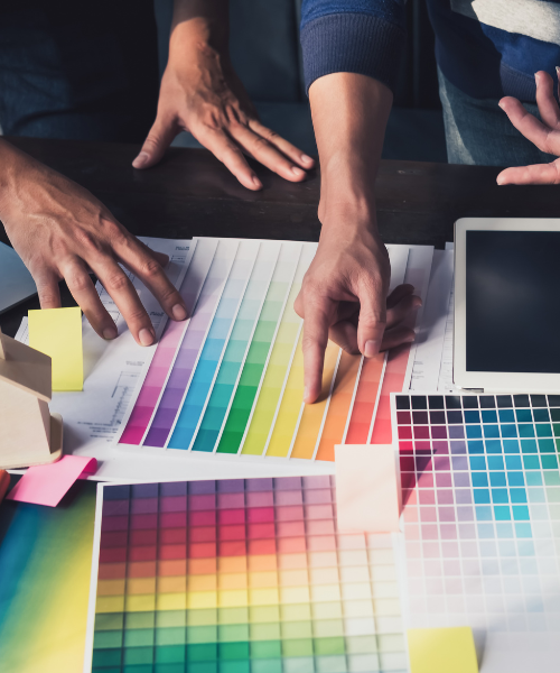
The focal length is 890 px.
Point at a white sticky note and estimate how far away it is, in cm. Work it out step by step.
Position in the image: (367, 488)
Opposite edges: (362, 444), (372, 532)
Size in the image = √((372 - 362)² + (532 - 444)²) = 89 px
True size ≈ 5.8 cm
Depth = focal length · true size / size in the image = 890 · 5.8 / 89 = 58.0 cm
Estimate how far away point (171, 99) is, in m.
0.869
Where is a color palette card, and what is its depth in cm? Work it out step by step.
Position in the image: (239, 581)
Opposite edges: (93, 568), (398, 597)
Size in the image = √((398 - 93)² + (597 - 568)²) = 306 px
True size ≈ 19.4 cm
Depth = focal length · true size / size in the image = 890 · 19.4 / 306 = 56.4 cm
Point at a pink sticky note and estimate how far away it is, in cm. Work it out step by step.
Position in the image: (52, 480)
Opposite edges: (8, 499), (95, 460)
Size in the image = √((95 - 8)² + (499 - 460)²) = 95 px
True size ≈ 6.6 cm
Depth = focal length · true size / size in the image = 890 · 6.6 / 95 = 61.8 cm
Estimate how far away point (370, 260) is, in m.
0.680
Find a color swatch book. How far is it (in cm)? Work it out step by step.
Position in the image: (255, 361)
Opposite edges: (123, 426), (428, 276)
Size in the image = √((428 - 123)² + (426 - 276)²) = 340 px
True size ≈ 25.6 cm
Depth = focal length · true size / size in the image = 890 · 25.6 / 340 = 67.0 cm
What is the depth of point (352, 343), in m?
0.681
